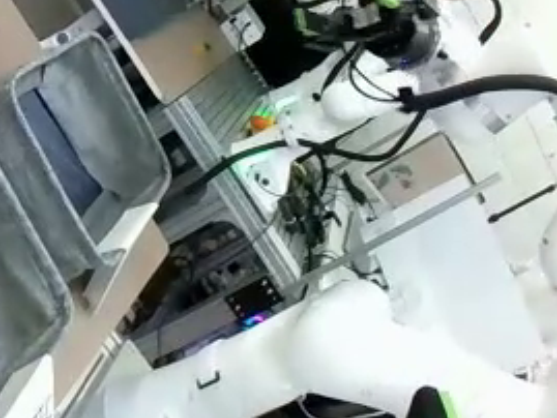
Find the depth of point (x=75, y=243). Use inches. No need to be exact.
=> Close to 28 in.
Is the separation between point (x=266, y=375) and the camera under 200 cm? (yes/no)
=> Yes
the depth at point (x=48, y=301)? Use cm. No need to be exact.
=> Around 64 cm.
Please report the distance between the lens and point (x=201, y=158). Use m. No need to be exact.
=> I'd say 1.87 m.
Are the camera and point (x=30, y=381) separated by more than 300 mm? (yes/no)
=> Yes
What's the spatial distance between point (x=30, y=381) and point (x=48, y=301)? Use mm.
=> ~101 mm
